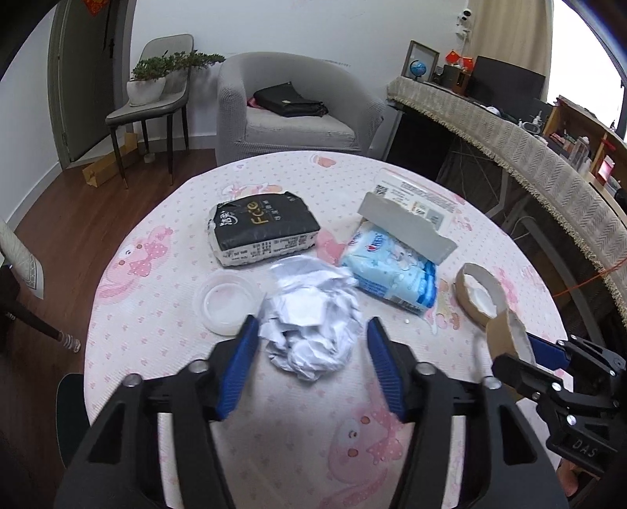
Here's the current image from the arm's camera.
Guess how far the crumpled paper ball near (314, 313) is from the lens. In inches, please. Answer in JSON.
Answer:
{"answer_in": 4.0}
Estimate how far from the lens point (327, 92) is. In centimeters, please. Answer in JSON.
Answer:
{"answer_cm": 101.8}
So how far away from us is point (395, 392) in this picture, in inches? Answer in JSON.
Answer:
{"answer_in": 2.9}
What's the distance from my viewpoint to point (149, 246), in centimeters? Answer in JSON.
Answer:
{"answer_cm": 15.3}
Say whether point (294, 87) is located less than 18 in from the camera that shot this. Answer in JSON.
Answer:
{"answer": false}
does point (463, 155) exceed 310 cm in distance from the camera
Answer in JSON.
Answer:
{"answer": false}
